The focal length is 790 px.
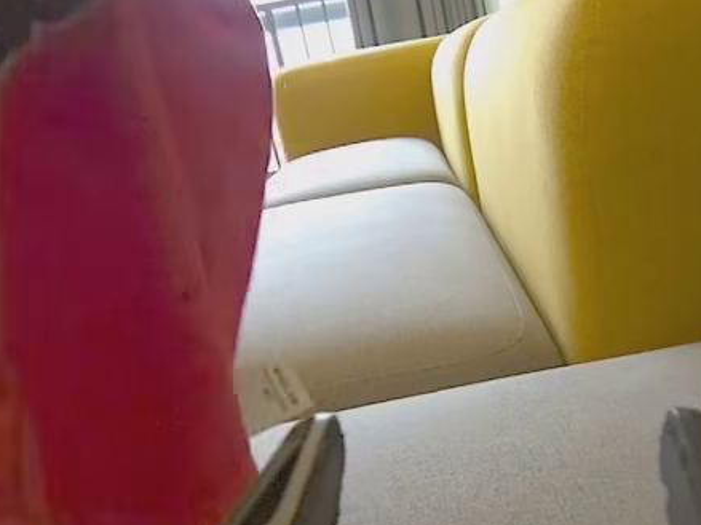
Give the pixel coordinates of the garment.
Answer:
(8, 176)

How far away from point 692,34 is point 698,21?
0.035 ft

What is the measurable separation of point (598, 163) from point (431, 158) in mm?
1519

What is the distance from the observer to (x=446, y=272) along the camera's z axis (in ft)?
3.224

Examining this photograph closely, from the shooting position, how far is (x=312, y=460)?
0.315 ft

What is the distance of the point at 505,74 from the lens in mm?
968

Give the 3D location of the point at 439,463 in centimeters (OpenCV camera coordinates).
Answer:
(5.0, 11.4, 43.5)

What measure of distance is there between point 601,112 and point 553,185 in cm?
9.1

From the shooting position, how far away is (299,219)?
1.519 metres

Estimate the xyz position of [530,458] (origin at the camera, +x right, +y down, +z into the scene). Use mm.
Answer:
(99, 108, 417)

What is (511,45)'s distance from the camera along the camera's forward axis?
0.923 m

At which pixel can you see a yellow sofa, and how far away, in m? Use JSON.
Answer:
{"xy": [681, 115], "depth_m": 0.650}

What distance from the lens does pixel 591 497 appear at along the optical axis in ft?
1.196

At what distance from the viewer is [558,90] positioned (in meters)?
0.704

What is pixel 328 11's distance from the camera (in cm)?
397.9

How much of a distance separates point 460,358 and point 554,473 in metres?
0.365
